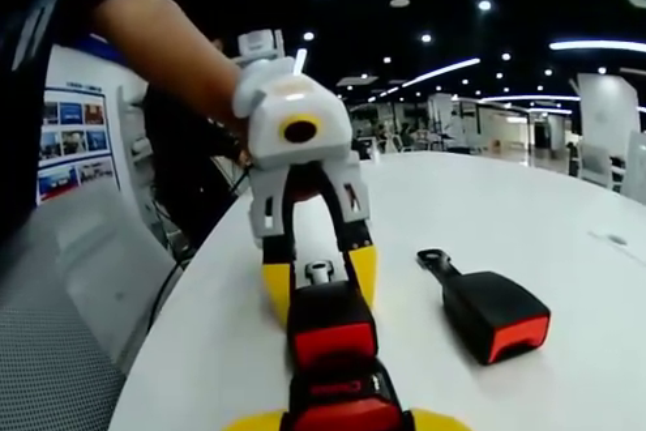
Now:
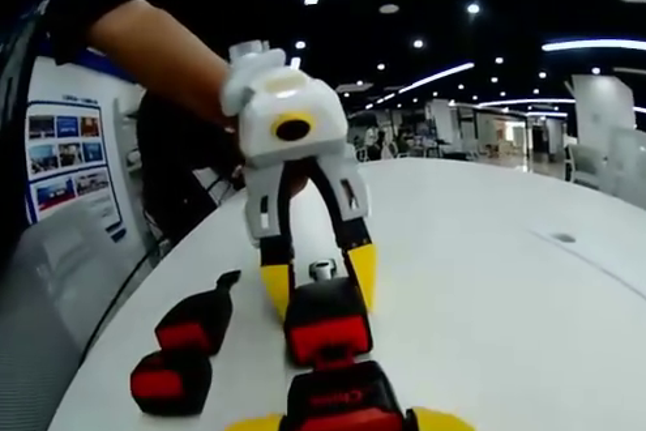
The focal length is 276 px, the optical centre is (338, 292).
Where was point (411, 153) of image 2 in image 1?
[415, 147]
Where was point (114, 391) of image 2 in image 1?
[204, 426]
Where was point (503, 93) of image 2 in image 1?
[506, 89]
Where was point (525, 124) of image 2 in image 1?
[527, 120]
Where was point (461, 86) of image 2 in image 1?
[465, 81]
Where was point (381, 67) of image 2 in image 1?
[387, 60]
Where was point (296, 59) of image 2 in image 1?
[303, 50]
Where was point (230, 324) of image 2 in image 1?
hidden
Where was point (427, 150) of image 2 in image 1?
[431, 144]
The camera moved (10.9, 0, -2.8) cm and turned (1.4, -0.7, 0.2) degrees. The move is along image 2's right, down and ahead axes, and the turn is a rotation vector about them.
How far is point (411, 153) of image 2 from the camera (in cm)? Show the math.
In image 1: (415, 147)
Lens distortion: too large to triangulate
Depth: about 495.7 cm
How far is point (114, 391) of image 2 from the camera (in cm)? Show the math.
In image 1: (204, 426)
Lens distortion: too large to triangulate
Depth: about 15.9 cm
